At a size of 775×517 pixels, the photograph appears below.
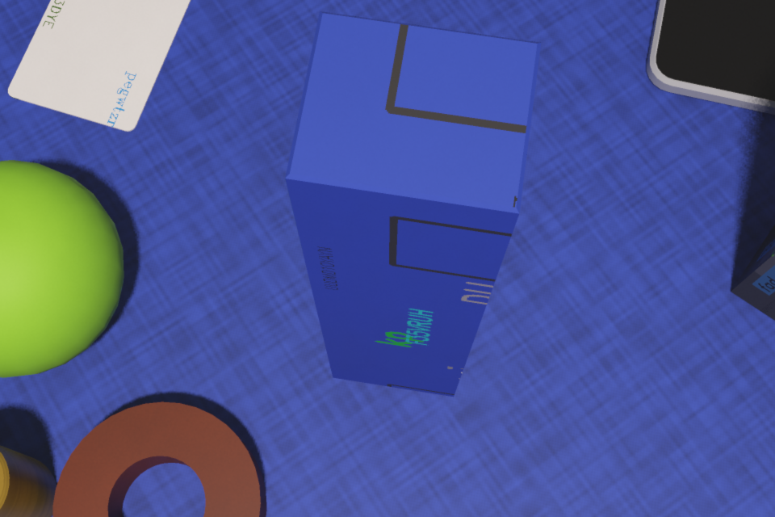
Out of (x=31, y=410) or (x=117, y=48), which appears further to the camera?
(x=117, y=48)

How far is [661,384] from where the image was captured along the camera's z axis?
14.31 inches

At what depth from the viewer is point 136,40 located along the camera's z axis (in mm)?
406

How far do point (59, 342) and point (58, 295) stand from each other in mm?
18

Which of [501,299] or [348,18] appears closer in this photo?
[348,18]

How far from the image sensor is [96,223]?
330 mm

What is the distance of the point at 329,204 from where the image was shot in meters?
0.197

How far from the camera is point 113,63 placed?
1.320ft

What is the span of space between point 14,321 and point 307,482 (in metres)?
0.113

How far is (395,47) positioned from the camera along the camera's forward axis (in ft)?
0.641

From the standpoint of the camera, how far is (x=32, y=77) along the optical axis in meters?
0.400

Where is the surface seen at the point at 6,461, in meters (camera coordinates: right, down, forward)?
(-0.116, 0.062, 0.307)

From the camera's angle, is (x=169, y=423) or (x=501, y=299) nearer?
(x=169, y=423)

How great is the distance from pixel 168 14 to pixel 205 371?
0.149 m

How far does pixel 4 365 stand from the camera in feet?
1.058

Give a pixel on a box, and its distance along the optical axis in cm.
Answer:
[408,191], 18.6 cm

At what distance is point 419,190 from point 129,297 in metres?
0.214

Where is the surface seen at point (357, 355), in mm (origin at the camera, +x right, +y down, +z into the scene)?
(-10, 31, 321)
